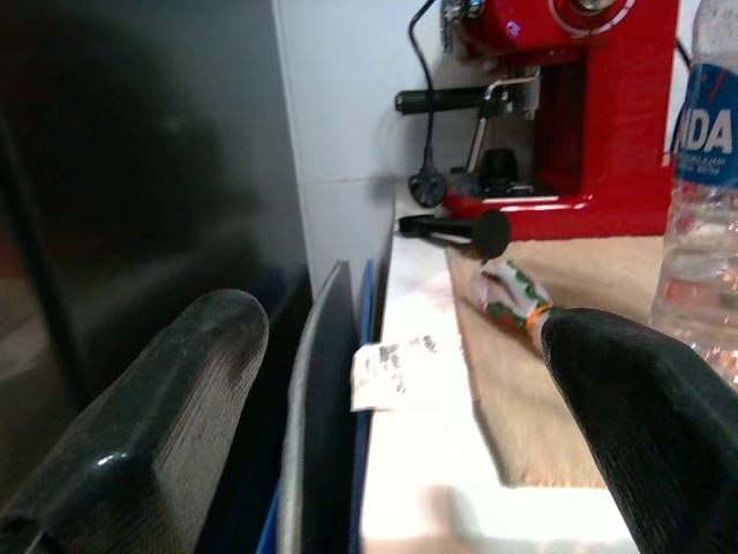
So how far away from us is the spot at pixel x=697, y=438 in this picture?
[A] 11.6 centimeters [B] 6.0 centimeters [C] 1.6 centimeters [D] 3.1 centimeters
[B]
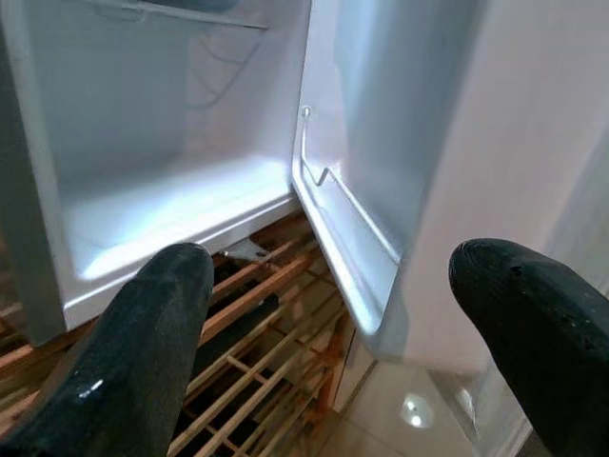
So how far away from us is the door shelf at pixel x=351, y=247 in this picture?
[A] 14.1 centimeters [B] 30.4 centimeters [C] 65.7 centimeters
[B]
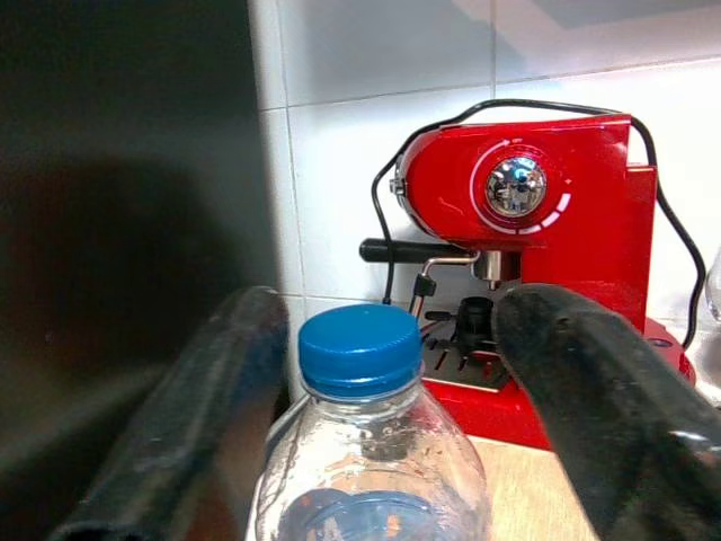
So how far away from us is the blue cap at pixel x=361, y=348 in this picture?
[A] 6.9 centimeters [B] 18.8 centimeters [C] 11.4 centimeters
[C]
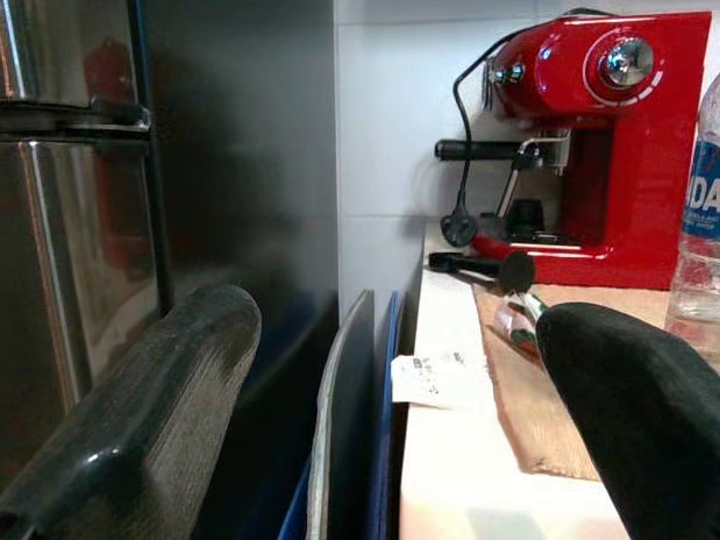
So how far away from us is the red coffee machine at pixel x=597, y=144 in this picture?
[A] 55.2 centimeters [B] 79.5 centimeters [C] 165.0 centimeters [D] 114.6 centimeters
[A]
